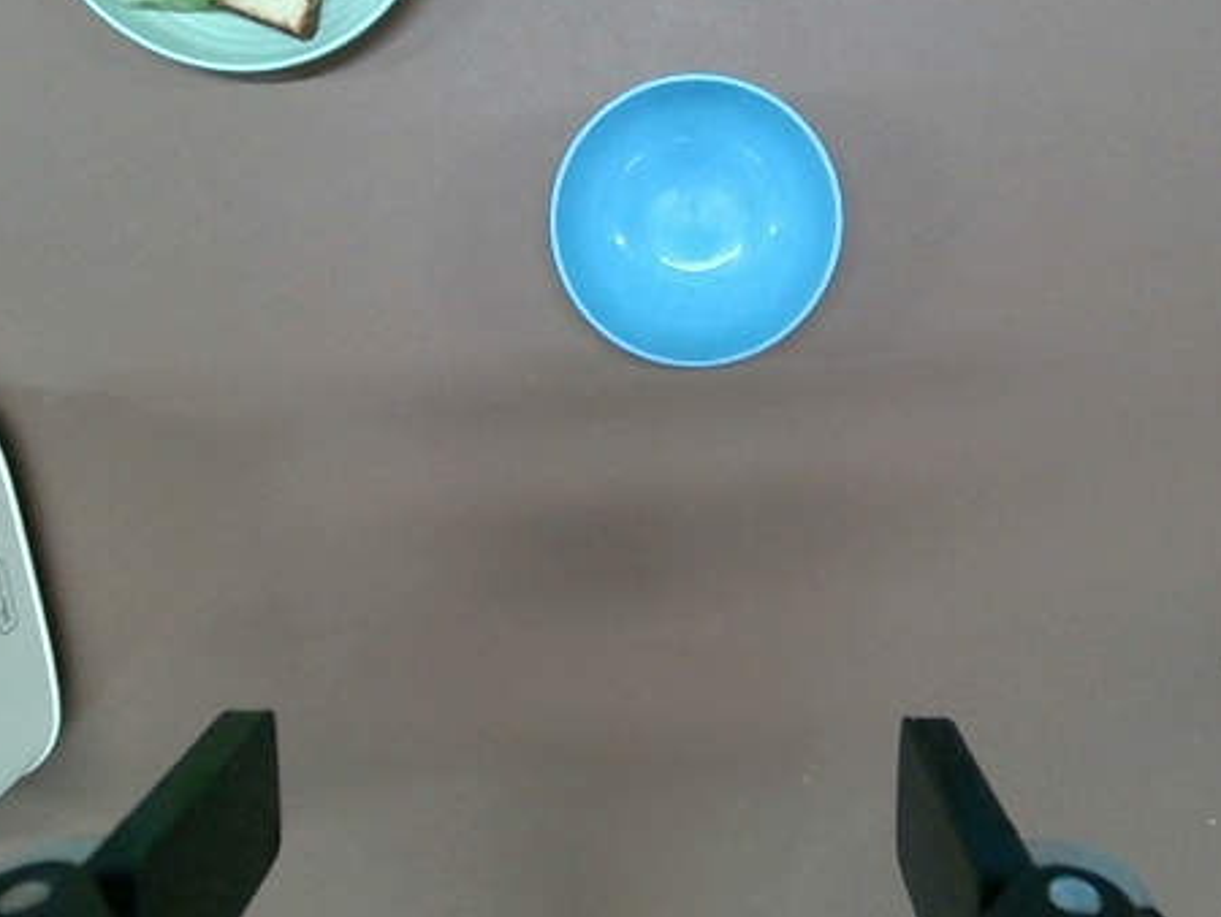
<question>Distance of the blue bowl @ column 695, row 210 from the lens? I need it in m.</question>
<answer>Close to 0.52 metres.</answer>
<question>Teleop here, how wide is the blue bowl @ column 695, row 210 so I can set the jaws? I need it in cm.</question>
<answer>Around 14 centimetres across.</answer>
